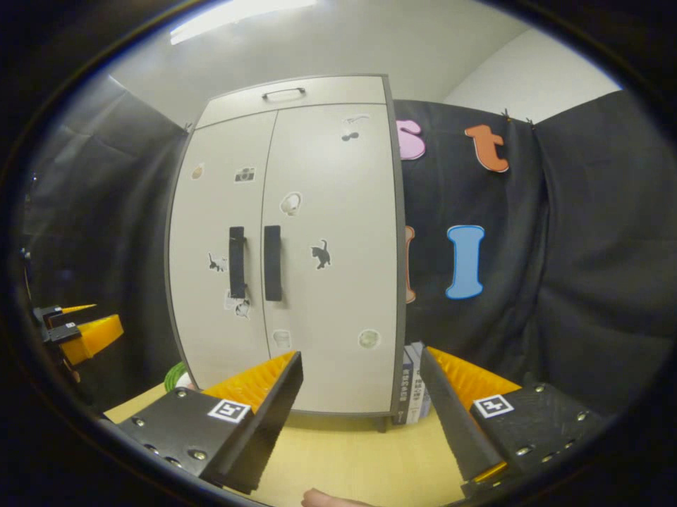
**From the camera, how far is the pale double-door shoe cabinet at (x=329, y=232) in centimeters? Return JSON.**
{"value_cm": 40.5}

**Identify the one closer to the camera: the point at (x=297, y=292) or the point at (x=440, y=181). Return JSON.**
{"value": "point at (x=297, y=292)"}

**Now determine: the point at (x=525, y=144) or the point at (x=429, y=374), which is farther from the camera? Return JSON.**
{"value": "point at (x=525, y=144)"}

